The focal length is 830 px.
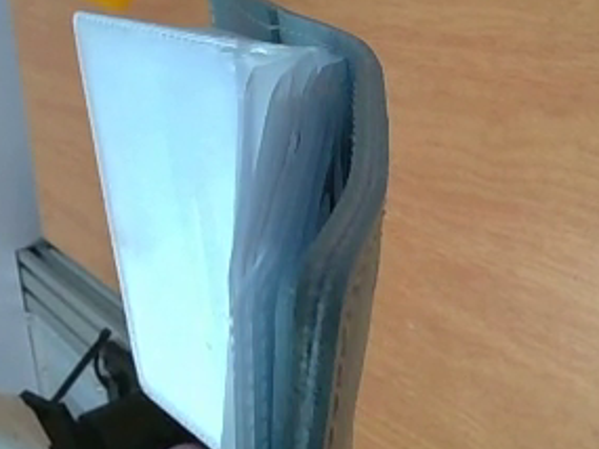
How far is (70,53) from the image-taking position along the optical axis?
0.648m

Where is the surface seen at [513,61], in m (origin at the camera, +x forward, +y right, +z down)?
(0.321, 0.083, -0.063)

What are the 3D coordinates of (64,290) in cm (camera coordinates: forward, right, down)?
(80.0, -22.9, 6.5)

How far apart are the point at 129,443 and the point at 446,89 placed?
403 mm

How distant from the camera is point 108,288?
0.709m

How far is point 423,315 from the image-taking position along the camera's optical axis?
39.9 centimetres

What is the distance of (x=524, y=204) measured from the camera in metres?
0.334

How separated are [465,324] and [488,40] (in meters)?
0.128

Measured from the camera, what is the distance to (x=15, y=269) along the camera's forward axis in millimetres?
890

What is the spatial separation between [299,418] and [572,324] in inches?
10.91

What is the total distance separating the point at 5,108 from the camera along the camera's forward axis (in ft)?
2.714

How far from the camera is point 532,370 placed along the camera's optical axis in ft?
1.157

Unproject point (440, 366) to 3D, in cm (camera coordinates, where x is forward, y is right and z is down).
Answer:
(39.8, 6.7, 6.8)

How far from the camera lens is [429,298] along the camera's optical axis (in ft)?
1.286

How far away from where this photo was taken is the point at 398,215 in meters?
0.395

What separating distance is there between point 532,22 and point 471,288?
0.395 feet

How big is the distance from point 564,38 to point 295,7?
15.8 cm
